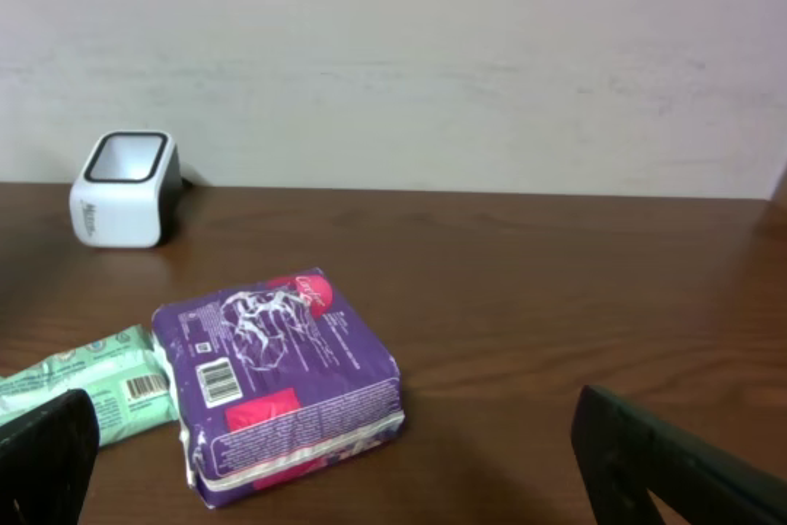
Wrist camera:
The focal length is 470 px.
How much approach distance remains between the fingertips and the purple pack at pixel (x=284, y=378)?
0.122 metres
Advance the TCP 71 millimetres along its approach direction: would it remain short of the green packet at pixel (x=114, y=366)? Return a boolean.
True
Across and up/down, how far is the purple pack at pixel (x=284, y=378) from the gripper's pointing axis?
Left by 0.023 metres; down by 0.083 metres
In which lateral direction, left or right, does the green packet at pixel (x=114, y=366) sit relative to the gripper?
Left
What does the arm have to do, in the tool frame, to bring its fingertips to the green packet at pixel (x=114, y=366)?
Left by 0.130 metres; down by 0.105 metres; forward by 0.160 metres
